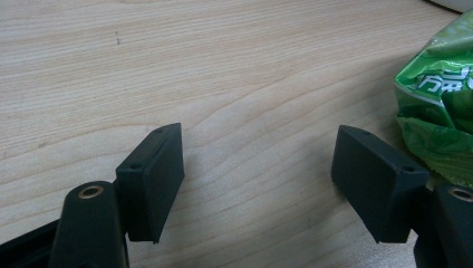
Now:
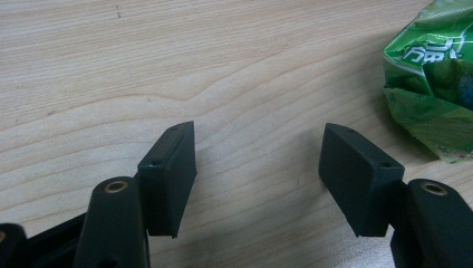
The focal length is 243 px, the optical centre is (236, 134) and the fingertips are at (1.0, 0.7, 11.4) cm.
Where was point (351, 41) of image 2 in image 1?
[357, 66]
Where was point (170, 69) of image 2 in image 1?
[169, 97]
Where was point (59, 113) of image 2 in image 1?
[51, 145]
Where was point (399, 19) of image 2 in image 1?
[404, 43]
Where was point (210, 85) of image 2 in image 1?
[212, 113]
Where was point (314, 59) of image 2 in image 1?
[319, 85]
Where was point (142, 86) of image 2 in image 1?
[140, 115]
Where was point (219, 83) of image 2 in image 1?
[221, 111]
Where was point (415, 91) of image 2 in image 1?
[434, 121]
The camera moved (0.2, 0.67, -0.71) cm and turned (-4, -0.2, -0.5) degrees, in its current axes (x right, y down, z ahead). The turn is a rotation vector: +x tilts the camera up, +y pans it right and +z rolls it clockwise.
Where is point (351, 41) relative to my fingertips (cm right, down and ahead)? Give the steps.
In image 1: (357, 66)
Lens distortion: small
With the camera's turn undone = (357, 66) rotated by (4, 0.2, 0.5) degrees = (361, 48)
Parallax in x = 361 - 351 = 10 px
Pixels from centre = 361 - 236 = 125 px
Depth = (focal length * move right - pixels from centre * move ahead) / parallax = (243 * 0.2 - 125 * (-0.71)) / 10 = (48.6 - (-88.75)) / 10 = 137.35 / 10 = 13.7 cm
Right of the camera = (x - centre x) * depth / focal length = (351 - 236) * 13.7 / 243 = 6.5 cm
Down from the camera = (y - centre y) * depth / focal length = (41 - 134) * 13.7 / 243 = -5.2 cm
From the fingertips = (right, down, depth) - fingertips = (6.5, -5.2, 13.7) - (1.0, 0.7, 11.4) = (5.5, -5.9, 2.3) cm
Between the fingers? no
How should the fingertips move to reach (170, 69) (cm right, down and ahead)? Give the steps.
In image 1: (169, 97)
Lens distortion: small
With the camera's turn undone = (169, 97) rotated by (4, 0.2, 0.5) degrees = (169, 79)
Parallax in y = 79 - 69 = 10 px
Pixels from centre = 79 - 134 = -55 px
Depth = (focal length * move down - pixels from centre * move ahead) / parallax = (243 * 0.67 - (-55) * (-0.71)) / 10 = (162.81 - 39.05) / 10 = 123.76 / 10 = 12.4 cm
Right of the camera = (x - centre x) * depth / focal length = (170 - 236) * 12.4 / 243 = -3.4 cm
Down from the camera = (y - centre y) * depth / focal length = (69 - 134) * 12.4 / 243 = -3.3 cm
From the fingertips = (right, down, depth) - fingertips = (-3.4, -3.3, 12.4) - (1.0, 0.7, 11.4) = (-4.4, -4.0, 1.0) cm
Between the fingers? no
